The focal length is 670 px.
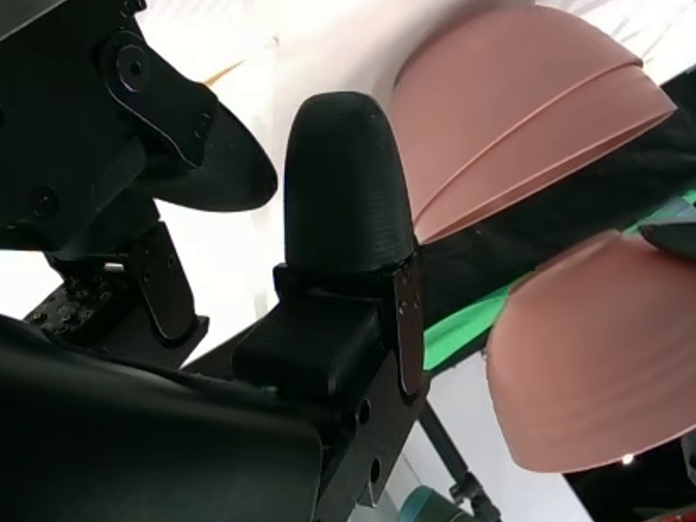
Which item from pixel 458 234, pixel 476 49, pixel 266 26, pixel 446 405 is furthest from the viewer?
pixel 446 405

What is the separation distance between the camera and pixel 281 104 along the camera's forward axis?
263mm

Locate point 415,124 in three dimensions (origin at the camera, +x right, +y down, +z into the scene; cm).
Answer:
(2.8, -5.6, 27.4)

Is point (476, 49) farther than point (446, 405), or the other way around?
point (446, 405)

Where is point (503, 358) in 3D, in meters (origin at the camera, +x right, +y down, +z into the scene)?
(0.070, 0.044, 0.305)

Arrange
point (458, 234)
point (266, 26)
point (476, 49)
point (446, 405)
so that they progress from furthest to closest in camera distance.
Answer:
point (446, 405)
point (458, 234)
point (476, 49)
point (266, 26)

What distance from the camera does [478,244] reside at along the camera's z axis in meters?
0.86

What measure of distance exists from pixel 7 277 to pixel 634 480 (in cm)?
389.9

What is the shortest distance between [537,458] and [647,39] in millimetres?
352

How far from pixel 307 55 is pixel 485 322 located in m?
0.80

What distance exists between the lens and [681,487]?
333.5 centimetres

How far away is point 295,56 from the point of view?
232 millimetres

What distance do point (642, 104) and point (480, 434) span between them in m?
1.39

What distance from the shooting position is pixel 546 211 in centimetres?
88.7

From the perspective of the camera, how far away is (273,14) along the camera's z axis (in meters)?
0.20

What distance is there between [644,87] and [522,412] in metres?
0.14

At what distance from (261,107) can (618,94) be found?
0.430 feet

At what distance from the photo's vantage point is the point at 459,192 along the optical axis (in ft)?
0.84

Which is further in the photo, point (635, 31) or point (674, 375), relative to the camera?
point (635, 31)

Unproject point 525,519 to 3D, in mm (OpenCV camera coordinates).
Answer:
(397, 577, 1509)

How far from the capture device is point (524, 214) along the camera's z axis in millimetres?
880

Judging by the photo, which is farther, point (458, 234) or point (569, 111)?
point (458, 234)

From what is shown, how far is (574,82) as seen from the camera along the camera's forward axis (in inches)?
9.43
